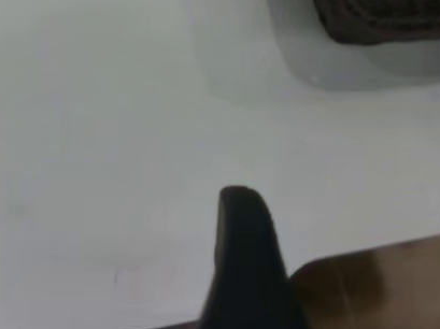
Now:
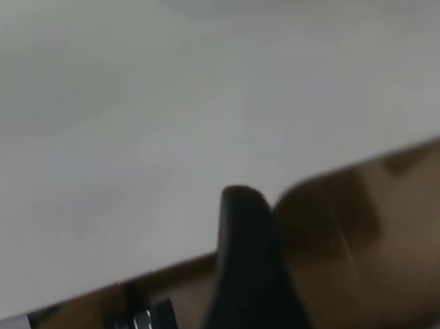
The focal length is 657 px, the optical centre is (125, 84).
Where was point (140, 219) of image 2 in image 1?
[172, 278]
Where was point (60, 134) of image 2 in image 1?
[111, 194]
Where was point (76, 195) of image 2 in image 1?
[119, 249]
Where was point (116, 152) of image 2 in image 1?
[158, 216]
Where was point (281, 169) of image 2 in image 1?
[300, 249]
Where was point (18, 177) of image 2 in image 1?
[71, 228]
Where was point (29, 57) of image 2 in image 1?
[91, 122]
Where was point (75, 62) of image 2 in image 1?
[130, 132]
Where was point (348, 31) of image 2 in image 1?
[371, 133]
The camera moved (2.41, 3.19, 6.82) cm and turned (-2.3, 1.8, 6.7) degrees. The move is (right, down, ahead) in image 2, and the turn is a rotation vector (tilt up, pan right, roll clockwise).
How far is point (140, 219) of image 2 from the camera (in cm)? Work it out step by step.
Match in image 1: (172, 278)
Lens distortion: small
With the camera's turn undone = (172, 278) rotated by (2.3, -1.8, -6.7) degrees = (171, 244)
Disparity in x = 171 - 140 = 31 px
Pixels from centre = 171 - 125 = 46 px
Depth = (focal length · move right - pixels from centre · move ahead) / disparity = (657 · 2.41 - 46 · 6.82) / 31 = (1583.37 - 313.72) / 31 = 1269.65 / 31 = 41.0 cm
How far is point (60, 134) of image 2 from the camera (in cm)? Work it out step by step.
Match in image 1: (111, 194)
Lens distortion: small
With the camera's turn undone = (111, 194) rotated by (2.3, -1.8, -6.7) degrees = (102, 169)
Disparity in x = 102 - 60 = 42 px
Pixels from centre = 102 - 125 = -23 px
Depth = (focal length · move right - pixels from centre · move ahead) / disparity = (657 · 2.41 - (-23) · 6.82) / 42 = (1583.37 - (-156.86)) / 42 = 1740.23 / 42 = 41.4 cm
